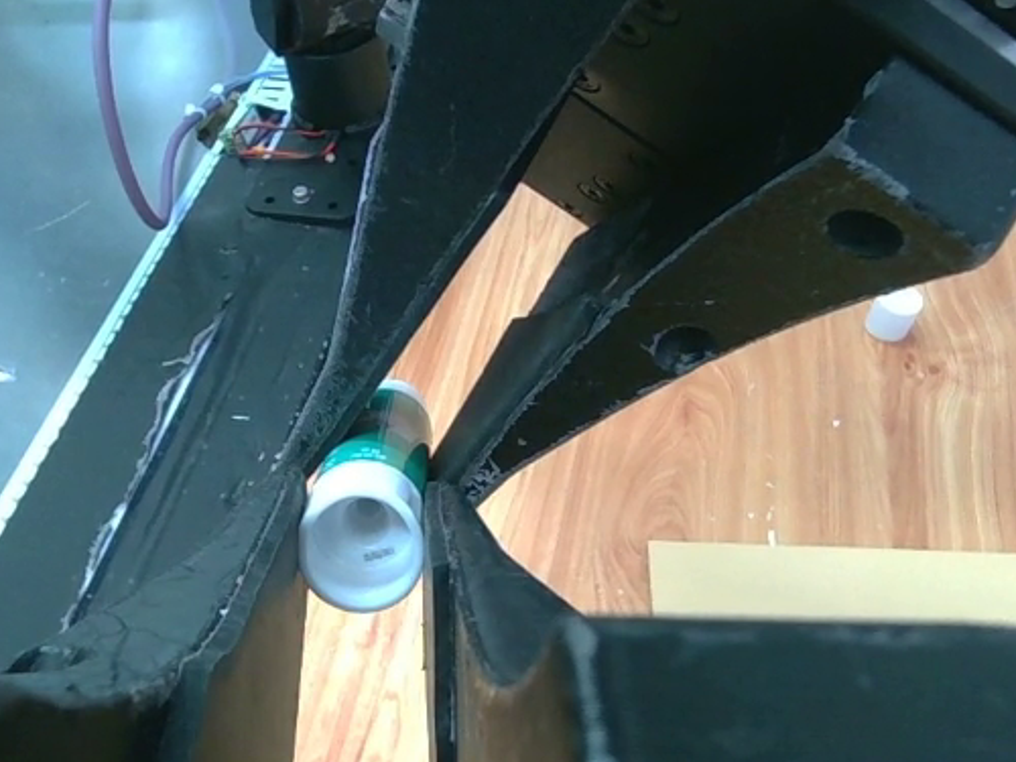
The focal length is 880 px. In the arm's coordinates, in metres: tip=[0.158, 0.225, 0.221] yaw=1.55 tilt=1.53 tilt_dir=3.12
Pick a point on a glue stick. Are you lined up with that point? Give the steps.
Glue stick: pixel (364, 490)
Going straight down, the gripper lands at: (366, 498)
Error right in the picture ≈ 0.002 m
Error up in the picture ≈ -0.012 m
Picture right, in the arm's axes = (cos(yaw), sin(yaw)) = (cos(1.55), sin(1.55)) = (0.021, 1.000)
Picture up, in the arm's axes = (-sin(yaw), cos(yaw)) = (-1.000, 0.021)
Move = error right * picture right + error up * picture up = 0.002 * (0.021, 1.000) + (-0.012) * (-1.000, 0.021) = (0.012, 0.002) m
Goal = tip + move = (0.158, 0.225) + (0.012, 0.002) = (0.170, 0.227) m
Distance to move = sqrt(0.012^2 + 0.002^2) = 0.012 m
Lined up (within 0.02 m)? 0.012 < 0.02, so yes
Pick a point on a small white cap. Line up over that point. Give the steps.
Small white cap: pixel (886, 328)
Going straight down, the gripper lands at: (366, 498)
Error right in the picture ≈ 0.220 m
Error up in the picture ≈ 0.201 m
Picture right, in the arm's axes = (cos(yaw), sin(yaw)) = (cos(1.55), sin(1.55)) = (0.021, 1.000)
Picture up, in the arm's axes = (-sin(yaw), cos(yaw)) = (-1.000, 0.021)
Move = error right * picture right + error up * picture up = 0.220 * (0.021, 1.000) + 0.201 * (-1.000, 0.021) = (-0.196, 0.224) m
Goal = tip + move = (0.158, 0.225) + (-0.196, 0.224) = (-0.038, 0.449) m
Distance to move = sqrt((-0.196)^2 + 0.224^2) = 0.298 m
Already lined up (within 0.02 m)? 0.298 >= 0.02, so no
